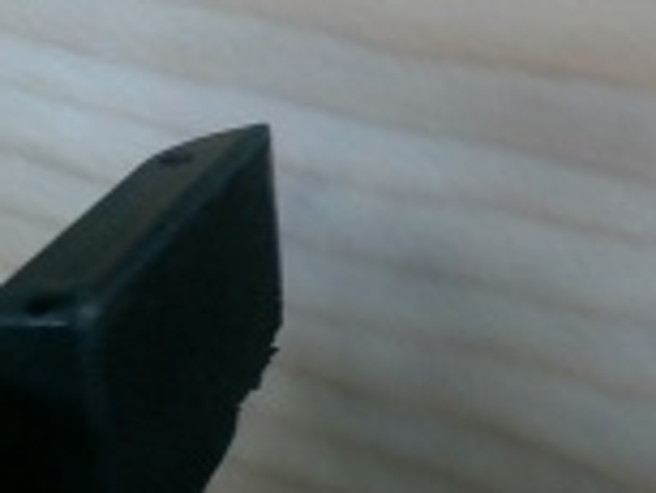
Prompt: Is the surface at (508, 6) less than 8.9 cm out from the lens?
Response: No

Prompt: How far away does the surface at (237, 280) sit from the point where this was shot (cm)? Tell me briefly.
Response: Maybe 8.8 cm.

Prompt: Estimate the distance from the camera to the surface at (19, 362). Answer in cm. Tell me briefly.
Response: Maybe 6.9 cm.

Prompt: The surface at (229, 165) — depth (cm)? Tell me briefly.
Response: Maybe 8.7 cm.

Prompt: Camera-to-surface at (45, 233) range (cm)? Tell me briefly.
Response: Around 12.6 cm.

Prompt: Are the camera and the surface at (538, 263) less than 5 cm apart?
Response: No

